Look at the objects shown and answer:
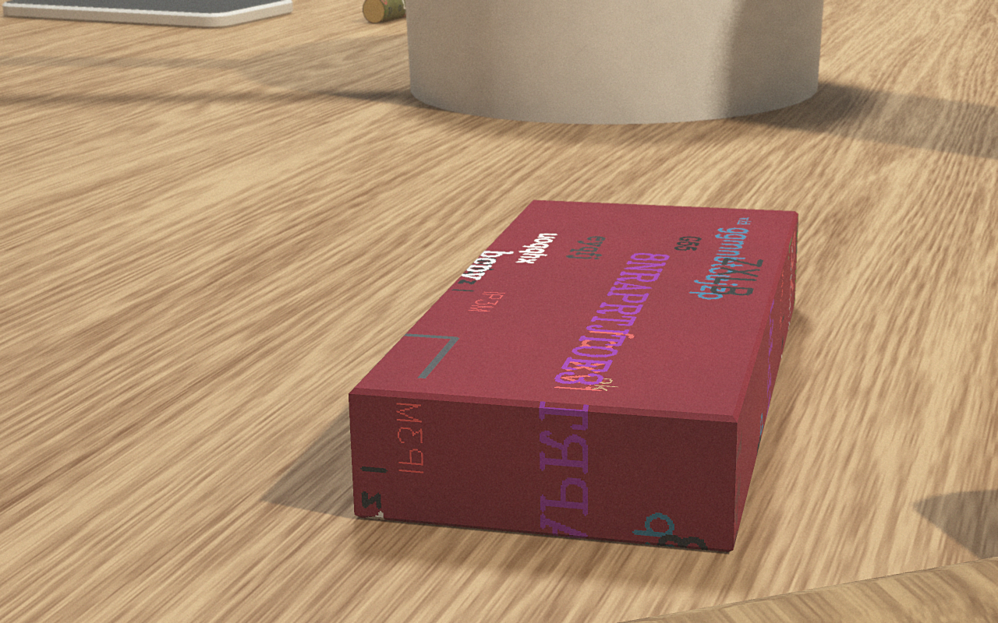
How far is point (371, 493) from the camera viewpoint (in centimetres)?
26.0

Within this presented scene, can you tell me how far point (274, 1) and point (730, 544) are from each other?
2.241 ft

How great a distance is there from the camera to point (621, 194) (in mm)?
474

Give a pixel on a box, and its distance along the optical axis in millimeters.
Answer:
(587, 378), 258 millimeters

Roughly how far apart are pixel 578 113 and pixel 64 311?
251 millimetres

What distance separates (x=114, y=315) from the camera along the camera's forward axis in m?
0.37

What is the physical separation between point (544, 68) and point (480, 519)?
1.117 feet

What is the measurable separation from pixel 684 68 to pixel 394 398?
0.34 meters

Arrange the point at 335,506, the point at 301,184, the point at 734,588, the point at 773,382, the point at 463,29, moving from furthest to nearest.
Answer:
1. the point at 463,29
2. the point at 301,184
3. the point at 773,382
4. the point at 335,506
5. the point at 734,588

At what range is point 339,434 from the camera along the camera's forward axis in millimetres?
298

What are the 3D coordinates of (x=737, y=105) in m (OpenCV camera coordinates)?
(0.087, -0.075, 0.584)

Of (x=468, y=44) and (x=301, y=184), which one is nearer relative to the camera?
(x=301, y=184)

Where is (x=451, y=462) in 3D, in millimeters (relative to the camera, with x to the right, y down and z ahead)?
(-8, 24, 255)

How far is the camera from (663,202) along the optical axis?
18.24 inches

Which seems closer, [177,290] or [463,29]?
[177,290]

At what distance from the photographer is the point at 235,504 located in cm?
26.9

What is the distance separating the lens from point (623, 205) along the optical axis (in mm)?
367

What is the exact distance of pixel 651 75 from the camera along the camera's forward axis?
570mm
